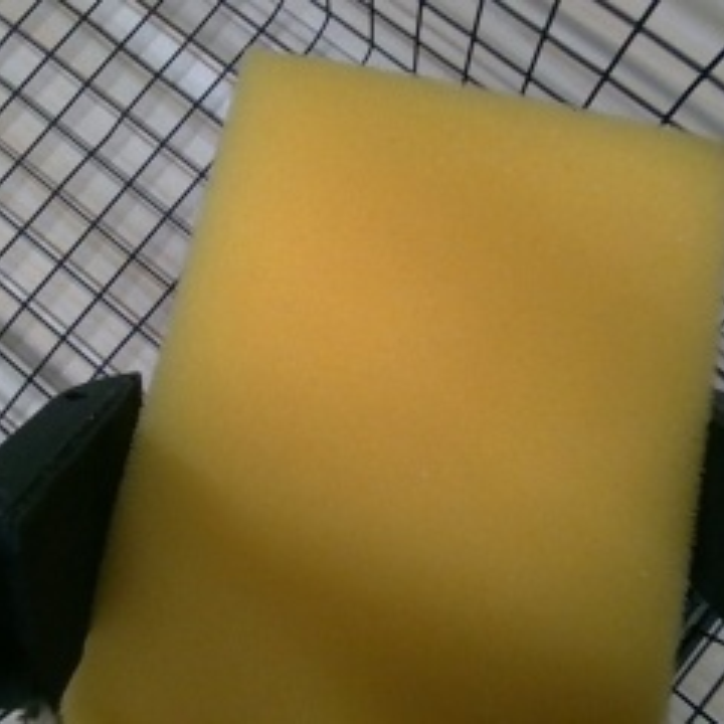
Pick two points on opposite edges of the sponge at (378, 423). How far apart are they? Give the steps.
Actual span ≈ 6.7 cm
Edge pixels: (154, 384), (698, 480)
Span in pixels = √((698 − 154)² + (480 − 384)²) = 552 px
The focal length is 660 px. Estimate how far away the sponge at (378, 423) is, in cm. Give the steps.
Distance = focal length × actual span / span in pixels = 660 × 6.7 / 552 = 8.0 cm
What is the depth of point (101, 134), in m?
0.165
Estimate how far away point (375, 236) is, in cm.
8.1
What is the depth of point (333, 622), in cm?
7.6
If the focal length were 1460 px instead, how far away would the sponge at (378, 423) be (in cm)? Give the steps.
Distance = focal length × actual span / span in pixels = 1460 × 6.7 / 552 = 17.7 cm
